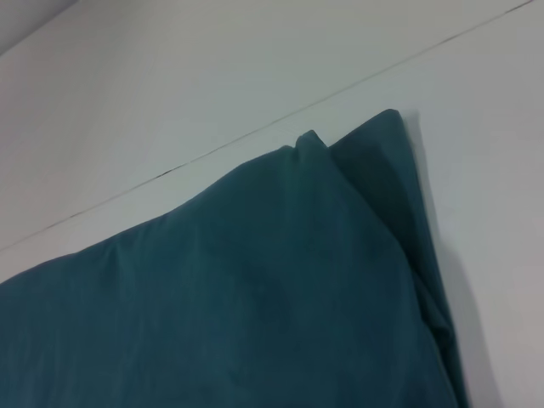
The spot at pixel 113,369 is at a depth of 34.1 cm.
The distance from the spot at pixel 356,183 to the spot at pixel 355,276 is 6.8 cm.
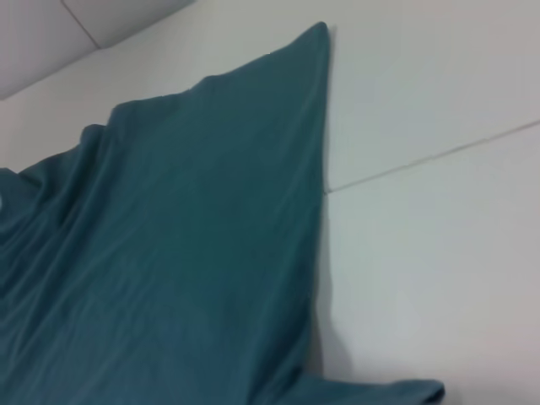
The spot at pixel 34,63 is at a depth of 99.7 cm.
The distance from the spot at pixel 501,161 to the spot at pixel 283,175 is 17.5 cm.
